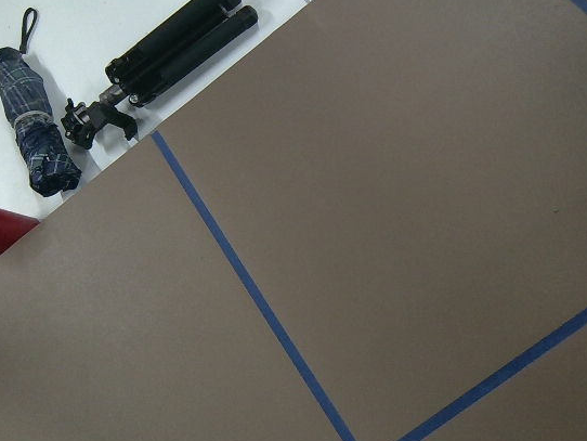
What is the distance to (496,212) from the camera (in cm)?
43.7

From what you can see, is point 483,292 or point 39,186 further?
point 39,186

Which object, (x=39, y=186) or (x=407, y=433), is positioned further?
(x=39, y=186)

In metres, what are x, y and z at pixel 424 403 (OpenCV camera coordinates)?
(0.111, 0.155, 0.423)

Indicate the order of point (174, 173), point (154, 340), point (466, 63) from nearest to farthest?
point (466, 63), point (154, 340), point (174, 173)

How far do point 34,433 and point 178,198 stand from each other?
285 mm

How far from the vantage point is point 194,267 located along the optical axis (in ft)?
1.68

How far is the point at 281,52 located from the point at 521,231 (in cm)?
29.8

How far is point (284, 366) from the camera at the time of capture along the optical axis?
46.4cm

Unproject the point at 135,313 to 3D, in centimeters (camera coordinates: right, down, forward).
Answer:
(-16.1, 9.5, 52.0)

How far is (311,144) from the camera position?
1.644ft

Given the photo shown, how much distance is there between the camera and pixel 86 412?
0.51 metres

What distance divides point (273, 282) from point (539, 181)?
25.6 cm

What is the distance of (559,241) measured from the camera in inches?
16.42

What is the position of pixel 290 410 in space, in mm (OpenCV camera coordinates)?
(-2, 172, 454)

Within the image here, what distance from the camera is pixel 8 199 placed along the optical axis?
2.350ft

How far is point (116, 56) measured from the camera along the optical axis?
712 millimetres

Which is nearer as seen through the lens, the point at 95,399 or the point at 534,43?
the point at 534,43

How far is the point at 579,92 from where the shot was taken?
43.6 cm

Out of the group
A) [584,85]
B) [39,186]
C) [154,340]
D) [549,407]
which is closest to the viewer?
[549,407]

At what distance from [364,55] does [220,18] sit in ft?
0.78

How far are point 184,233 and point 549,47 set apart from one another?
391mm

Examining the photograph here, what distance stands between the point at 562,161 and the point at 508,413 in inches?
8.54
